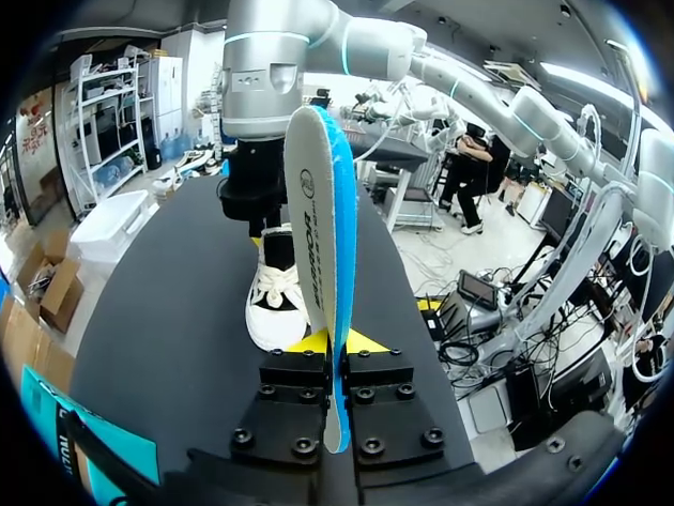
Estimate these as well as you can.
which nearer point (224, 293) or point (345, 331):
Point (345, 331).
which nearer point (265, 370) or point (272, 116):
Point (265, 370).
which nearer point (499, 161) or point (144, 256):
Point (144, 256).
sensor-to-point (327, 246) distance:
92 mm.
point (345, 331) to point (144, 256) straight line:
543 mm.
